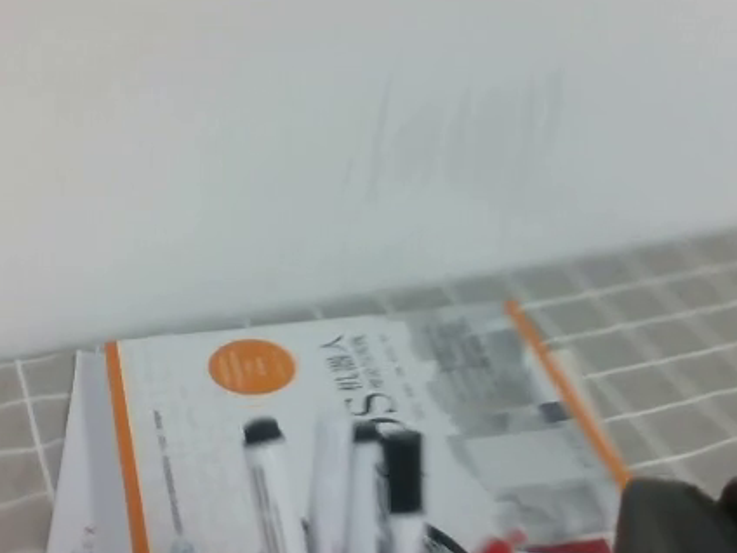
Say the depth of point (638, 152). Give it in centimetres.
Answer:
About 73.9 centimetres.
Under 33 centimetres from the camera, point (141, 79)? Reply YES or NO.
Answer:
NO.
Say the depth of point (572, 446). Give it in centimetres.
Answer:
About 60.0 centimetres.
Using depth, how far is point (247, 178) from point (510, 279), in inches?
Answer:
About 9.0 inches.
